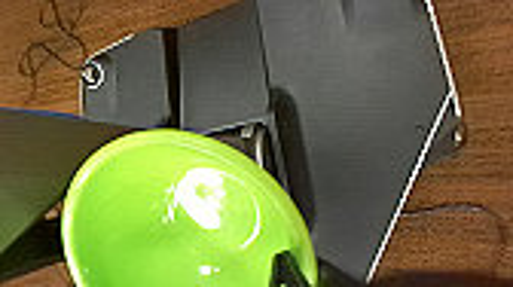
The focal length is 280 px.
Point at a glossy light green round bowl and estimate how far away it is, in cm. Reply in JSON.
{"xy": [181, 218], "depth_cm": 15.3}
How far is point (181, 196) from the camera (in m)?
0.151
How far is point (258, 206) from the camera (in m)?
0.138
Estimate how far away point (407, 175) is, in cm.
34.0
